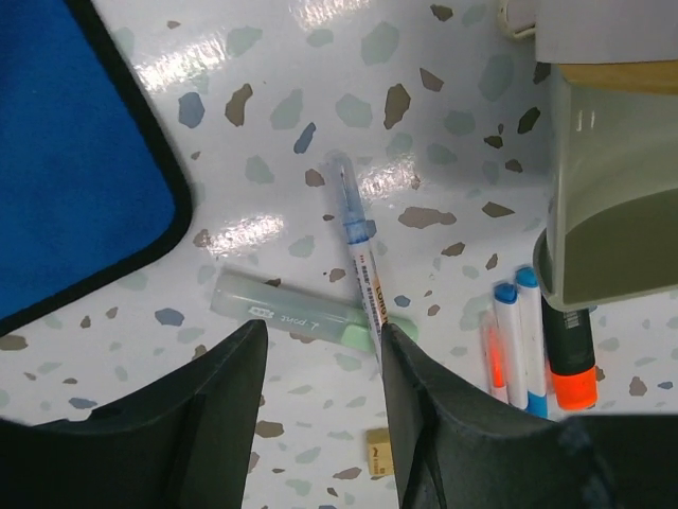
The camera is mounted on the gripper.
Need the closer of the point at 466,174 and the point at 589,468 to the camera.
(A) the point at 466,174
(B) the point at 589,468
Answer: B
Need the closer of the point at 141,118 and the point at 553,91 to the camera.
(A) the point at 141,118
(B) the point at 553,91
Answer: B
what depth is the point at 233,31 at
(A) 36cm
(B) 18cm
Answer: B
